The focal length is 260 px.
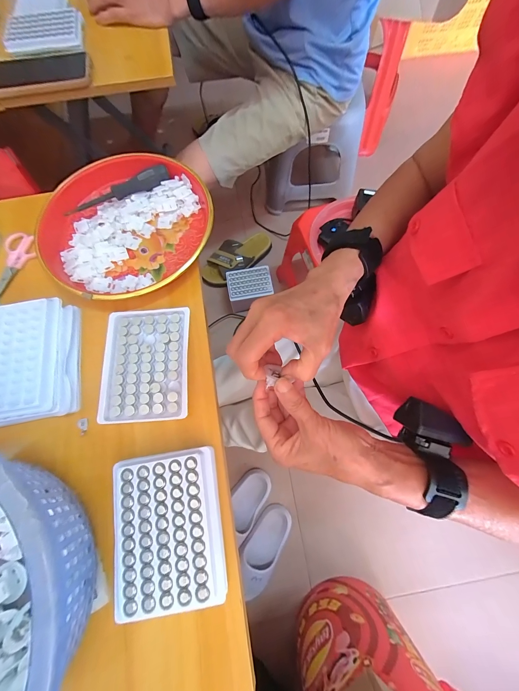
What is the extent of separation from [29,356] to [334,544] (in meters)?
0.851

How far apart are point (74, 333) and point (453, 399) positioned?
16.52 inches

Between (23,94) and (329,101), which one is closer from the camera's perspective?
(23,94)

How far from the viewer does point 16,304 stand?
0.303m

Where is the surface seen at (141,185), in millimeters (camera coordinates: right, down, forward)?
(-161, -219, 365)

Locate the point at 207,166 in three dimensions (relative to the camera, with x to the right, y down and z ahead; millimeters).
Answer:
(-115, -400, 593)

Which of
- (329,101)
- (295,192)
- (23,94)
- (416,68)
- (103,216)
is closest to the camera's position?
(103,216)

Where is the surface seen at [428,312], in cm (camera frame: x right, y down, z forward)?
(16.3, -3.2, 25.0)

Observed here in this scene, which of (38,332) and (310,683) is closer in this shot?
(38,332)

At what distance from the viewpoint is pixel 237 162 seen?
62.8cm

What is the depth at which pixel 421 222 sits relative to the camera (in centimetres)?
22.0

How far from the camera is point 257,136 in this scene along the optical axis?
0.605 m

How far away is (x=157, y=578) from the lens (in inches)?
8.97

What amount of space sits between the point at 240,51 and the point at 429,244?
0.802m

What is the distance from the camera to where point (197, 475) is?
25.2 cm

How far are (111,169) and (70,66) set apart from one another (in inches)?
11.60

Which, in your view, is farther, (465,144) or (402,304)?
(402,304)

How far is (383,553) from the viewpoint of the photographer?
71.5 cm

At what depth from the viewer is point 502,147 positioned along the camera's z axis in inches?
6.16

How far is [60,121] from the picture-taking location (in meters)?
0.627

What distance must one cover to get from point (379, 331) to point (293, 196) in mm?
767

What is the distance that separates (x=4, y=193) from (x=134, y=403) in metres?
0.603

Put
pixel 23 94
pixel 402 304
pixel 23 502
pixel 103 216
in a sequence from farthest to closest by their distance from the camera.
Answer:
pixel 23 94 > pixel 103 216 > pixel 402 304 > pixel 23 502
